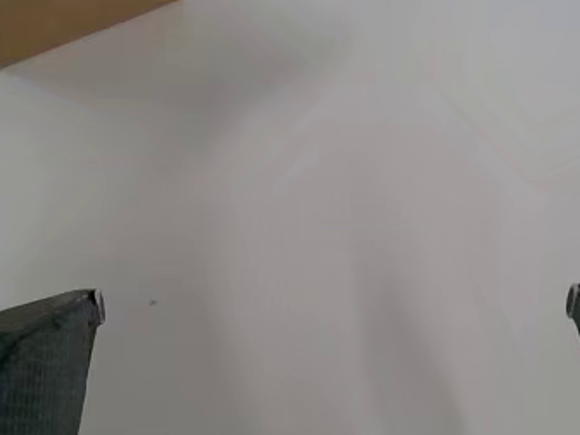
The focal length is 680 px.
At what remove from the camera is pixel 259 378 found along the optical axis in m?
0.158

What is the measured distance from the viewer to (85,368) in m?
0.096

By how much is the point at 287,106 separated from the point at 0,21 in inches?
3.85

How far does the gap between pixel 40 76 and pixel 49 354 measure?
0.192 meters

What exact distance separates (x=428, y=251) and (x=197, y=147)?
0.269 feet

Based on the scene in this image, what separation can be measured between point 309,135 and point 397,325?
86 millimetres

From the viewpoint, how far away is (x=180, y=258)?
7.26 inches

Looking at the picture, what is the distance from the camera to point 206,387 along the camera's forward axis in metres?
0.154

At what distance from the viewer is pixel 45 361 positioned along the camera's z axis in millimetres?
80

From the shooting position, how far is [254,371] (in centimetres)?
15.9

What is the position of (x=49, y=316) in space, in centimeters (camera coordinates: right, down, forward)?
(-2.9, 1.2, 8.4)

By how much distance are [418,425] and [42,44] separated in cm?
18.1

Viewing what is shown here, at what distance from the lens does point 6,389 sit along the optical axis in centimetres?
6.9

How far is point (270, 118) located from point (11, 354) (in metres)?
0.181

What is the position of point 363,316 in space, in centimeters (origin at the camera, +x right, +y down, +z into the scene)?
(1.9, 2.6, 17.6)

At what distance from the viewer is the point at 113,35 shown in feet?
0.920

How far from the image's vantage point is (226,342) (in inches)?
6.49

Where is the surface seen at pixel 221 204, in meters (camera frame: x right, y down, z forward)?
(-0.020, -0.004, 0.203)
